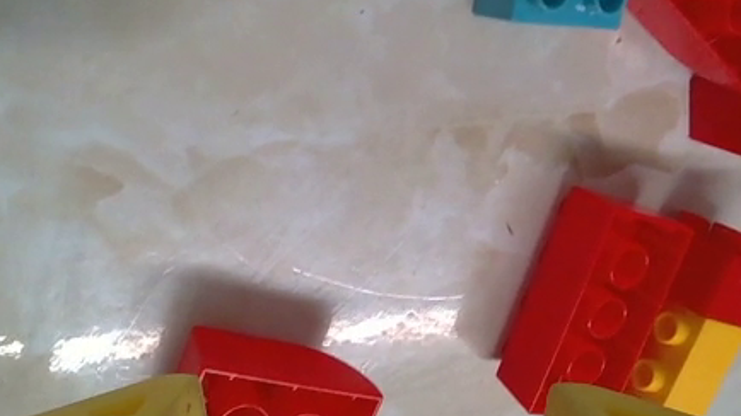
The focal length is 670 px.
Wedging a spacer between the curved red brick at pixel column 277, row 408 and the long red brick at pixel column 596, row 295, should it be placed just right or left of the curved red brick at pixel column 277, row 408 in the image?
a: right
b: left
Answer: a
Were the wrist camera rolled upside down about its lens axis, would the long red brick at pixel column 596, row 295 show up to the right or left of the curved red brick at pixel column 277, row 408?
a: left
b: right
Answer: a
